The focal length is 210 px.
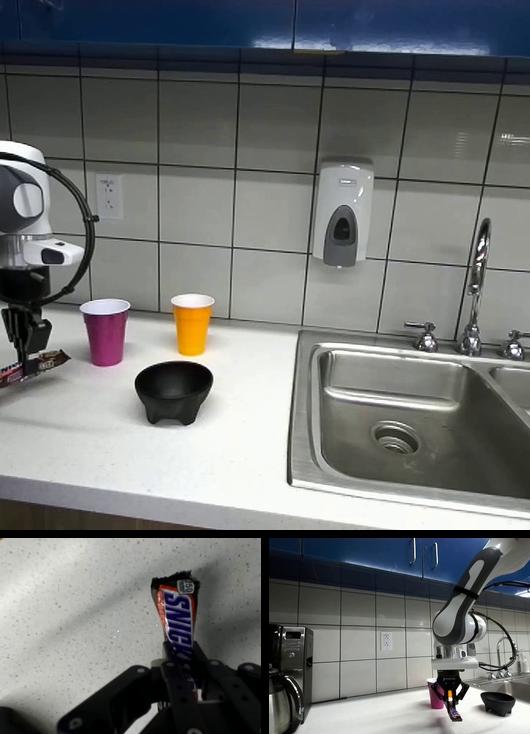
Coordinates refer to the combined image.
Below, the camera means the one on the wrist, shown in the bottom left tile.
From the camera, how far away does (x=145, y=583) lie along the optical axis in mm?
203

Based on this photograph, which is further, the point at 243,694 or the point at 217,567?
the point at 217,567

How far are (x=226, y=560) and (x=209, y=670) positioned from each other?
0.411 ft

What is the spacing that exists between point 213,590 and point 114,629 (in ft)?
0.351

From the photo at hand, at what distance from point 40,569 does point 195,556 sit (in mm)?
149

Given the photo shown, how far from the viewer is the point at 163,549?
19.1cm

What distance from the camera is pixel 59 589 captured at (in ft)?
0.694

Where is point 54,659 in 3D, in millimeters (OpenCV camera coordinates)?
(-85, 26, 238)

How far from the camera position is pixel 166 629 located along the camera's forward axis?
149 millimetres

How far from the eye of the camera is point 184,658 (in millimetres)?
148

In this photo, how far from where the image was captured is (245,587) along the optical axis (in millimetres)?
196

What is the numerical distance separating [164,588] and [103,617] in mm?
90

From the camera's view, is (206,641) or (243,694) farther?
(206,641)

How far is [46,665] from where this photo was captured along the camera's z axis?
0.241 meters

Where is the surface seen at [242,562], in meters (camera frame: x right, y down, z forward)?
(0.105, -0.070, 0.188)

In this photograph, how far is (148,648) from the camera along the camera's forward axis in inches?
8.86

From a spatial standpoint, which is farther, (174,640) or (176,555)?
(176,555)
